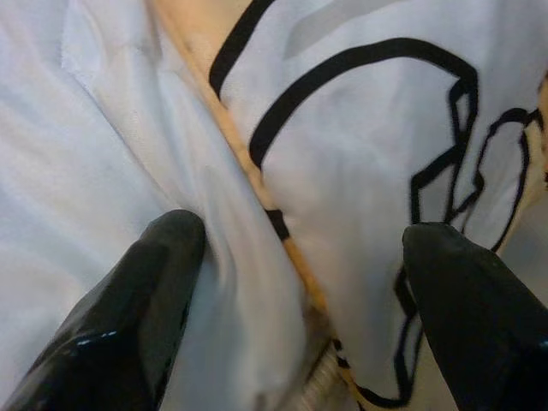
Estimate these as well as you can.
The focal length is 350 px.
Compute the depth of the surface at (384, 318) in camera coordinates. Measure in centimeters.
10.9

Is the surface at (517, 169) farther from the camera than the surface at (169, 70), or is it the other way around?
surface at (517, 169)

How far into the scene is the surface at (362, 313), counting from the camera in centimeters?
10.5

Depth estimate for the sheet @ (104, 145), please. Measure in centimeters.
9.9

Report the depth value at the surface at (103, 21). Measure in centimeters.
9.9

